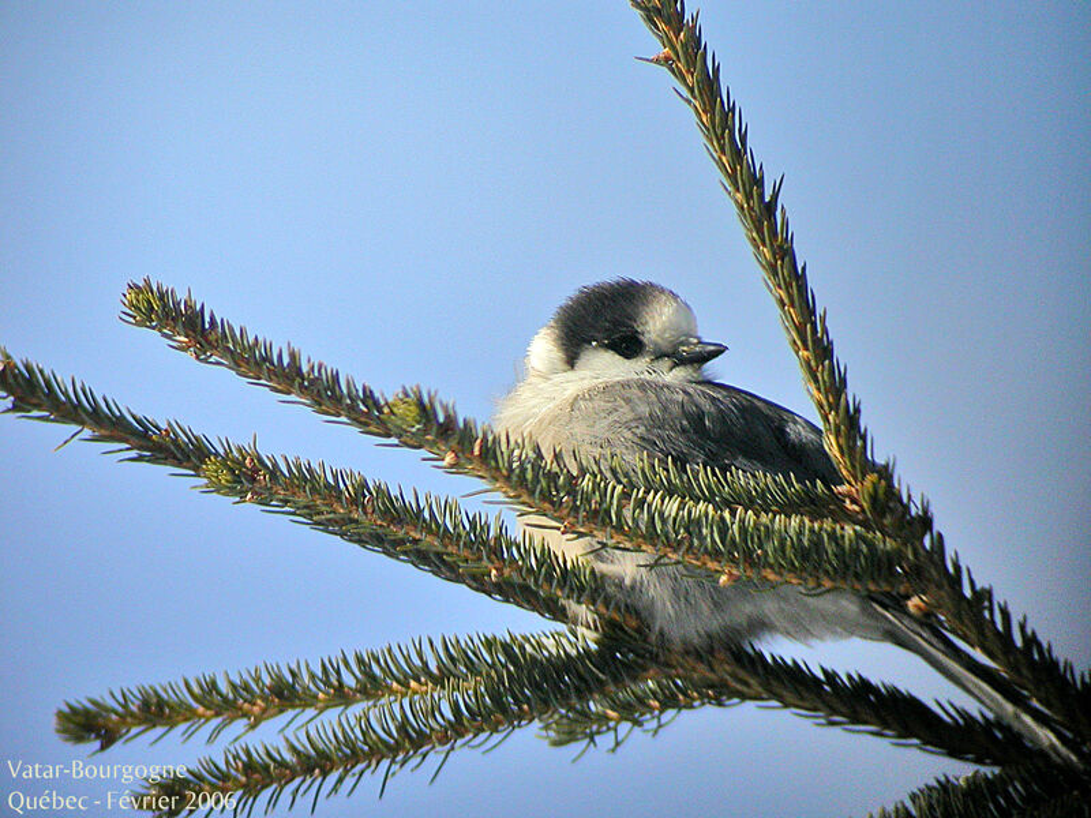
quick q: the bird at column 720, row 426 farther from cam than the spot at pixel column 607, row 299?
No.
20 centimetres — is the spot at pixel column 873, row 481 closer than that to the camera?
No.
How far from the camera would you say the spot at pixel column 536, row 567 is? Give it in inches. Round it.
16 inches.
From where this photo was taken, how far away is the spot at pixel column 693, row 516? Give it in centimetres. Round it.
36 centimetres.
